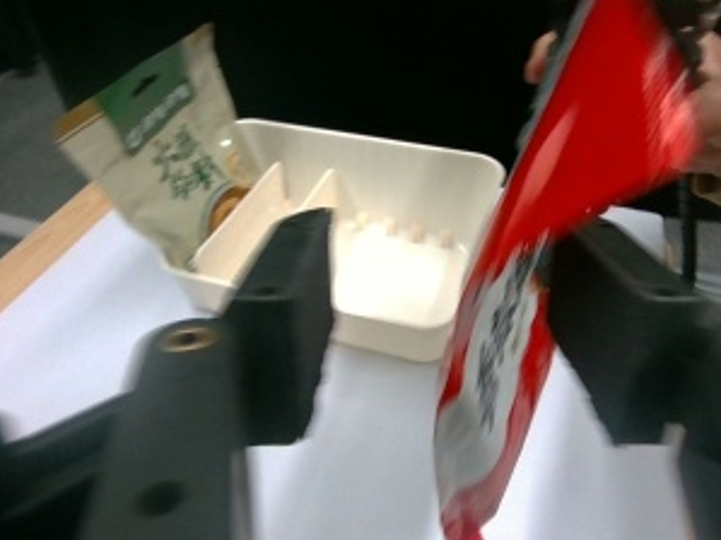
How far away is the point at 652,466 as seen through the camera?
11.90 inches

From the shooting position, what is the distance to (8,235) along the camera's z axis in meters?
1.562

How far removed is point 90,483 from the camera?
0.069m

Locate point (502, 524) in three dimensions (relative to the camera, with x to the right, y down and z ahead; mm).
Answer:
(81, 144, 288)

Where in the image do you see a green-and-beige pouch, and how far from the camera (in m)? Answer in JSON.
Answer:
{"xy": [155, 155], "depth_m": 0.370}

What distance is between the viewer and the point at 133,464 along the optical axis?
5.8cm

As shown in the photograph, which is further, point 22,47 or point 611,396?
point 22,47

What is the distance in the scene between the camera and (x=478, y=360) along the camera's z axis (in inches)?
4.62

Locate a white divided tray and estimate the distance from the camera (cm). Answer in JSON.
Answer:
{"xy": [403, 177], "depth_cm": 42.1}

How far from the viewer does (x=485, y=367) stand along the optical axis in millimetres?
121

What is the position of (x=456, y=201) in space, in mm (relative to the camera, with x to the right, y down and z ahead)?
(78, -55, 416)

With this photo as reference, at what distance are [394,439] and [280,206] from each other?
23.3cm

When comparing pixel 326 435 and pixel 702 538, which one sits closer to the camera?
pixel 702 538

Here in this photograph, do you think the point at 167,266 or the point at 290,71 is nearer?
the point at 167,266

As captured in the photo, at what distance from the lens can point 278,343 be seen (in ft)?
0.275

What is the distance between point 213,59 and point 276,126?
0.069 meters

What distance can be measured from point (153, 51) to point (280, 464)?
1246 mm

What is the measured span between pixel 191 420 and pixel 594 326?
0.067m

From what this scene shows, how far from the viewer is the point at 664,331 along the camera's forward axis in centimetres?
7.5

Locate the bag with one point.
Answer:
(500,348)
